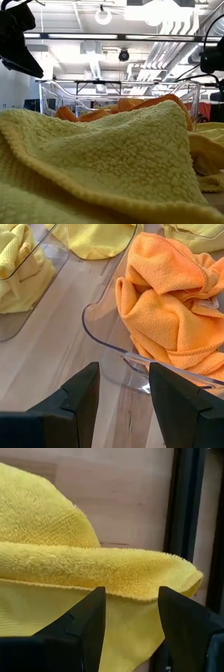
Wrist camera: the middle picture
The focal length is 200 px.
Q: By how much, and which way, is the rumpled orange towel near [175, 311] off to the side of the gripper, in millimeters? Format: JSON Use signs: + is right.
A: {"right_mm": 68}
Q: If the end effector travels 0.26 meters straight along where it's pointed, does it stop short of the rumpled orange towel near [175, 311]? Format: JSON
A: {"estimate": false}
